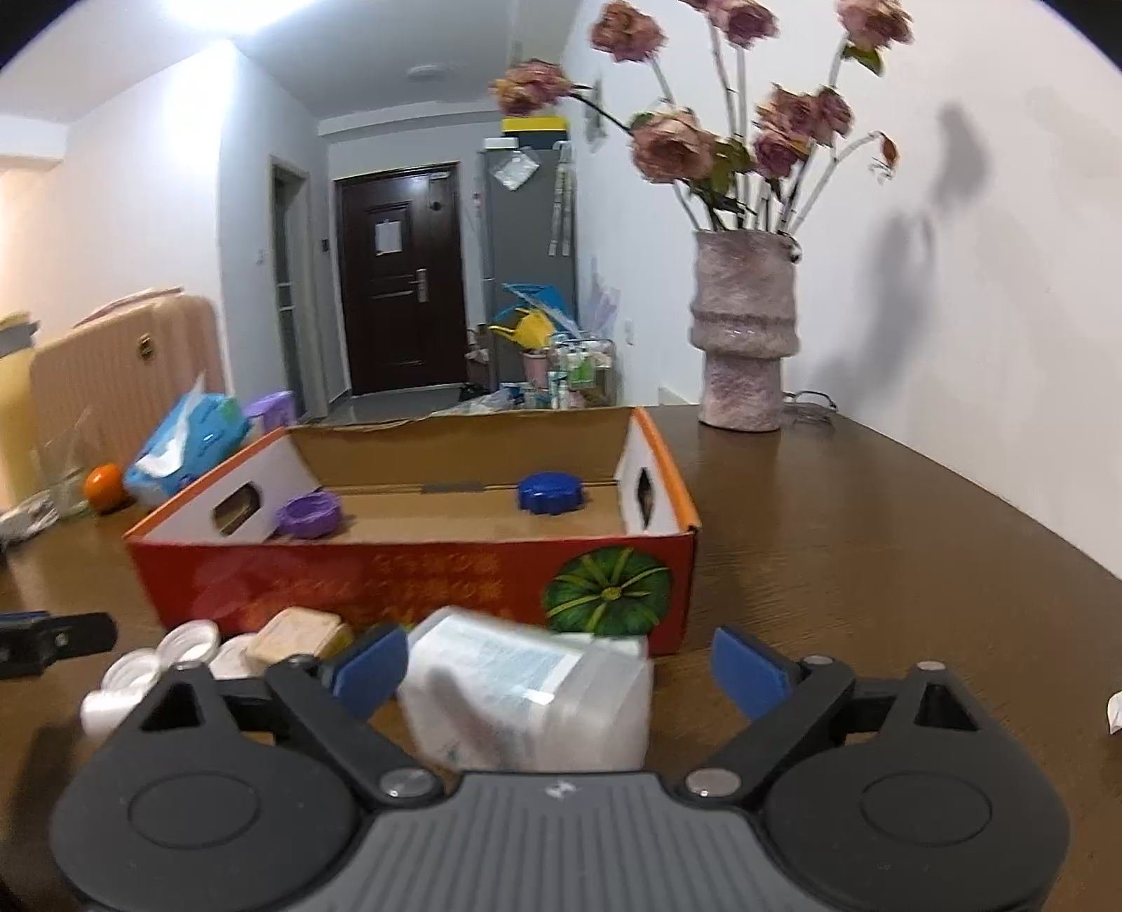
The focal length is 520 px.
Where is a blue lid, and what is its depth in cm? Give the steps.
Position in the image: (552, 493)
Endpoints: (517, 493), (584, 493)
Apparent size = 584 - 517 = 67 px
True size ≈ 5.3 cm
Depth = focal length · true size / apparent size = 520 · 5.3 / 67 = 41.1 cm
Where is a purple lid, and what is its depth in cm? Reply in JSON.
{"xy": [309, 514], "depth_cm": 39.1}
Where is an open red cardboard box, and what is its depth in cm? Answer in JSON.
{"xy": [421, 569], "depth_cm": 23.4}
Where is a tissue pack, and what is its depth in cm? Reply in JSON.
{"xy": [186, 439], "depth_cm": 41.2}
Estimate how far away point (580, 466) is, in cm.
45.2
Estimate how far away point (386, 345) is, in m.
4.58
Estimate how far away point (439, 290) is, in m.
4.46
